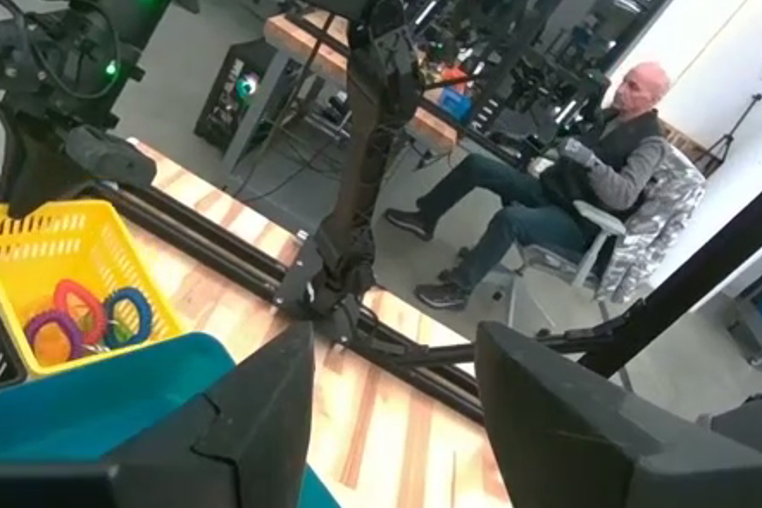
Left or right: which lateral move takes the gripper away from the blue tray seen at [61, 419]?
Right.
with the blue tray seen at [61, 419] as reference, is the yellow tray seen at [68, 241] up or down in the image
Up.
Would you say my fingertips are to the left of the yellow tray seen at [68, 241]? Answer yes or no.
No.
